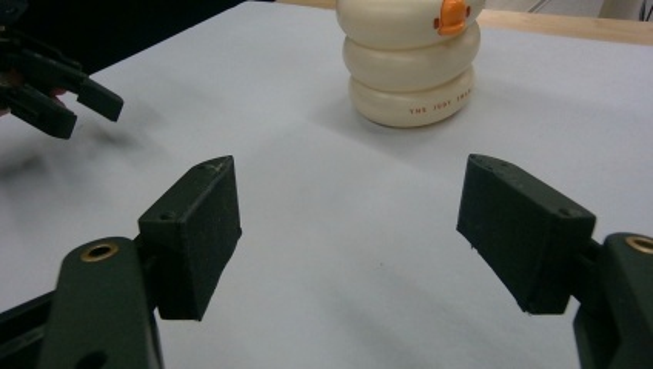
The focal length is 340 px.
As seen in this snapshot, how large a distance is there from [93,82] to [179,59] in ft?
0.602

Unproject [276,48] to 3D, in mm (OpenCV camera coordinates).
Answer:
(-64, -176, 433)

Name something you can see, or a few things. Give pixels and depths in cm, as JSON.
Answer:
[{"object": "cup", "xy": [411, 69], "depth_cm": 22.8}]

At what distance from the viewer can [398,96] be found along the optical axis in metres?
0.246

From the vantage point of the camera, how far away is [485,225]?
0.092 meters

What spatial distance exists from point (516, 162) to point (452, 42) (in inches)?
3.58

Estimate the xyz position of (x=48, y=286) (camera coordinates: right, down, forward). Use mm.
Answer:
(-185, 69, 222)

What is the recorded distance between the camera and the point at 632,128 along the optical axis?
225 mm

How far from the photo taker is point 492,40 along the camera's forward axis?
34.7 cm

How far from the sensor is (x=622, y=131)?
22.4 cm

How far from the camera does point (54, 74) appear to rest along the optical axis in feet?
0.967

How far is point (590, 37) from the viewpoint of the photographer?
352mm

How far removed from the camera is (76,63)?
318 mm

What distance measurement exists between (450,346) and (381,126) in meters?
0.175

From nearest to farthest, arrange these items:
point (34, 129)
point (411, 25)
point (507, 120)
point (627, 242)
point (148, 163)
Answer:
point (627, 242) → point (411, 25) → point (507, 120) → point (148, 163) → point (34, 129)

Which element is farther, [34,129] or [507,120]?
[34,129]

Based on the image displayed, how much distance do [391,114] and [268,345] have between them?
0.588 ft

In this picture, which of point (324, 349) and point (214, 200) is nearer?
point (214, 200)
